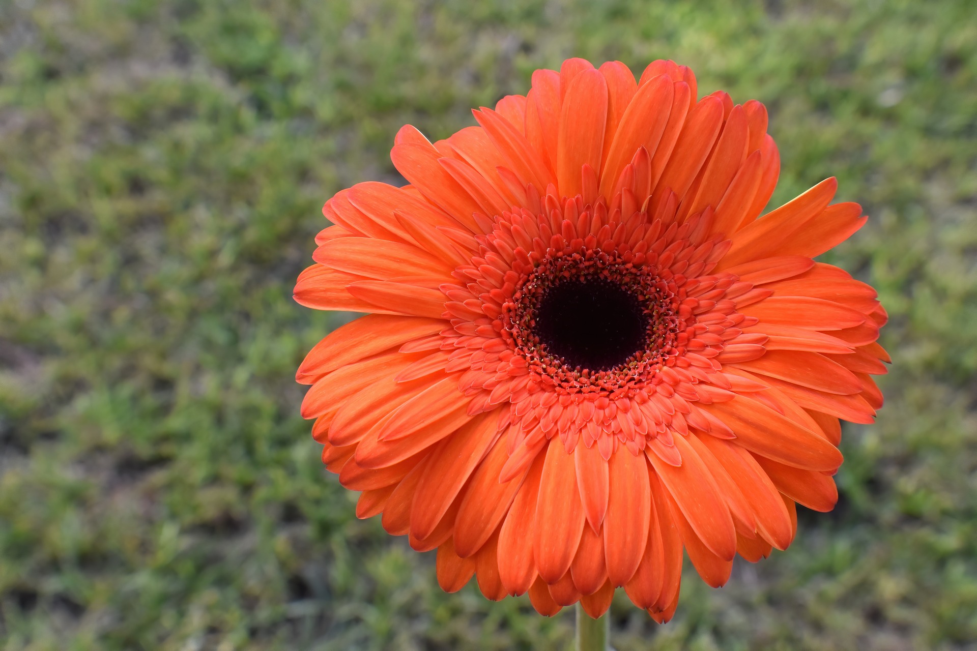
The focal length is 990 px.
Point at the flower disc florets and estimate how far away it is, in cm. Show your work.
Position in the image: (604, 342)
Endpoints: (504, 316), (680, 326)
Apparent size = sqrt((680 - 504)**2 + (326 - 316)**2) = 176 px
True size ~ 3.2 cm
Depth = focal length * true size / apparent size = 990 * 3.2 / 176 = 18.0 cm
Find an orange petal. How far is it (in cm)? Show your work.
Position in the image: (649, 561)
Endpoints: (644, 607), (653, 470)
Apparent size = sqrt((653 - 644)**2 + (607 - 470)**2) = 137 px
True size ~ 2.0 cm
Depth = focal length * true size / apparent size = 990 * 2.0 / 137 = 14.5 cm
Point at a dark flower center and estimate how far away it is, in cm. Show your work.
Position in the image: (591, 323)
Endpoints: (537, 313), (646, 332)
Apparent size = sqrt((646 - 537)**2 + (332 - 313)**2) = 111 px
True size ~ 2.0 cm
Depth = focal length * true size / apparent size = 990 * 2.0 / 111 = 17.8 cm
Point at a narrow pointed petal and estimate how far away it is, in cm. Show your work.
Position in the image: (557, 514)
Endpoints: (553, 583), (560, 442)
Apparent size = sqrt((560 - 553)**2 + (583 - 442)**2) = 141 px
True size ~ 2.1 cm
Depth = focal length * true size / apparent size = 990 * 2.1 / 141 = 14.7 cm
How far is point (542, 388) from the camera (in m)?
0.17
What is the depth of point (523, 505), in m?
0.15
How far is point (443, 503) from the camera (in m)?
0.15
